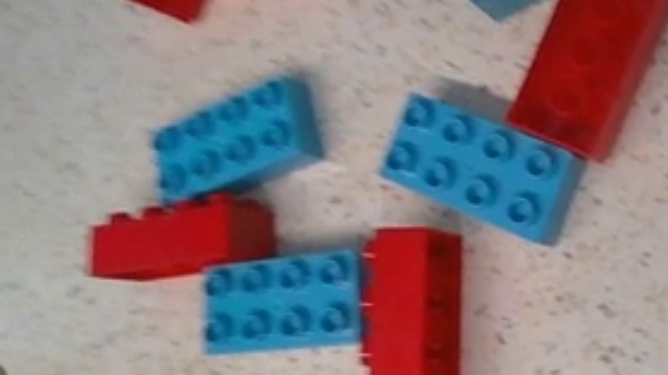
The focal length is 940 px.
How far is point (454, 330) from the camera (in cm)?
31.2
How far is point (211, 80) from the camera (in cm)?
38.7
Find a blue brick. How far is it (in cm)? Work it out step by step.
Pixel: (473, 166)
Opposite edges: (397, 134), (569, 203)
Size in pixels = sqrt((569 - 397)^2 + (203 - 134)^2) = 185 px
Physical size: about 6.5 cm
Depth = focal length * physical size / size in pixels = 940 * 6.5 / 185 = 33.0 cm
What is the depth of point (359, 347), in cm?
30.2
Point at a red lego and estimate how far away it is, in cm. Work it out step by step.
Pixel: (611, 15)
Opposite edges: (546, 32), (643, 72)
Size in pixels = sqrt((643 - 546)^2 + (72 - 32)^2) = 105 px
Physical size: about 3.4 cm
Depth = focal length * physical size / size in pixels = 940 * 3.4 / 105 = 30.4 cm
